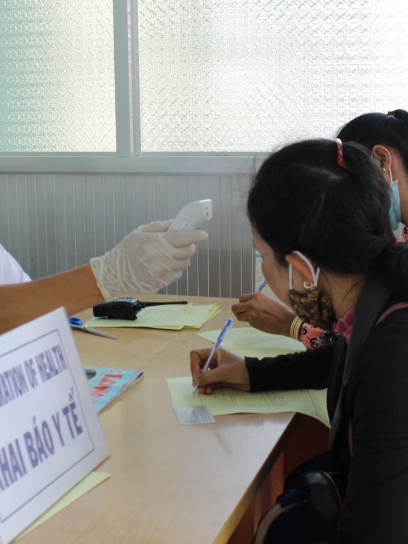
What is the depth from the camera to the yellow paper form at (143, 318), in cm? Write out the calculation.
Edge pixels: (87, 321), (186, 316)
True size parallel to the image plane ≈ 27.5 cm
Size in pixels = √((186 - 87)² + (321 - 316)²) = 99 px
Focal length ≈ 700 px
Distance = focal length × true size / size in pixels = 700 × 27.5 / 99 = 194.4 cm
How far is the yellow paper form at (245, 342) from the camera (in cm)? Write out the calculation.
Edge pixels: (197, 334), (306, 349)
True size parallel to the image plane ≈ 27.1 cm
Size in pixels = √((306 - 197)² + (349 - 334)²) = 110 px
Distance = focal length × true size / size in pixels = 700 × 27.1 / 110 = 172.5 cm
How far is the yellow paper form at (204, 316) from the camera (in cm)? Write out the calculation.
Edge pixels: (185, 328), (214, 304)
True size parallel to the image plane ≈ 10.6 cm
Size in pixels = √((214 - 185)² + (328 - 304)²) = 38 px
Distance = focal length × true size / size in pixels = 700 × 10.6 / 38 = 195.3 cm
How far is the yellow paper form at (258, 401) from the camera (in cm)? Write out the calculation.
Edge pixels: (169, 394), (327, 408)
True size parallel to the image plane ≈ 29.8 cm
Size in pixels = √((327 - 169)² + (408 - 394)²) = 159 px
Distance = focal length × true size / size in pixels = 700 × 29.8 / 159 = 131.2 cm
